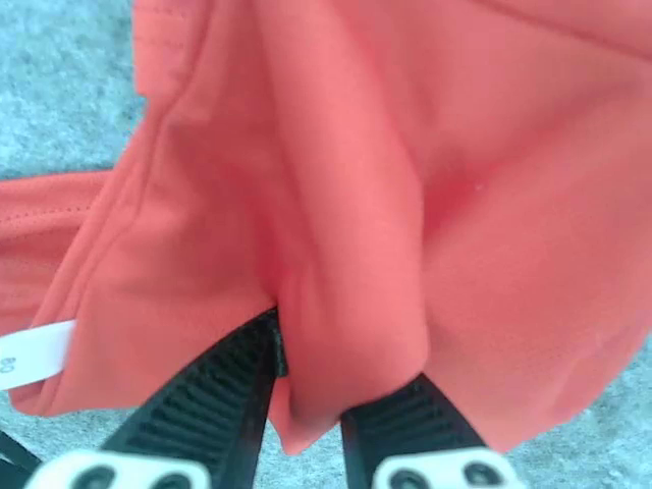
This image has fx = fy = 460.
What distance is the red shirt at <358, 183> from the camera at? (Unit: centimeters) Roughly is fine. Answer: About 10 centimeters
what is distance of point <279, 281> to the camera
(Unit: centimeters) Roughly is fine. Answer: About 12 centimeters
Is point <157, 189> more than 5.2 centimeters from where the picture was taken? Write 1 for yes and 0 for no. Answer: 1
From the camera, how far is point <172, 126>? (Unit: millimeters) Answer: About 112 millimeters
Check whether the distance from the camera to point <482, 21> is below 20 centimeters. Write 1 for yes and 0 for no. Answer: 1
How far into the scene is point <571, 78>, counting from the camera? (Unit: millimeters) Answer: About 107 millimeters
